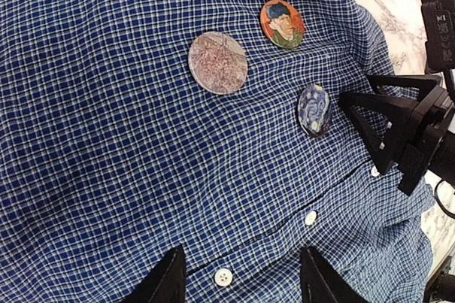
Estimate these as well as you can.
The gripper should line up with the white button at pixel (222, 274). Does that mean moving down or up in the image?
down
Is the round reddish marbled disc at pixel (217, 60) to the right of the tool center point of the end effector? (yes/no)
no
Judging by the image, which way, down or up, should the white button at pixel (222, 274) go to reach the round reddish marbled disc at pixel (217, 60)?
up
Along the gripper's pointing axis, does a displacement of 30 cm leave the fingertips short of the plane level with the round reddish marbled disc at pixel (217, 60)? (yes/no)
no
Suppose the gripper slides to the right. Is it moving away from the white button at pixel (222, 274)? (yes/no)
yes
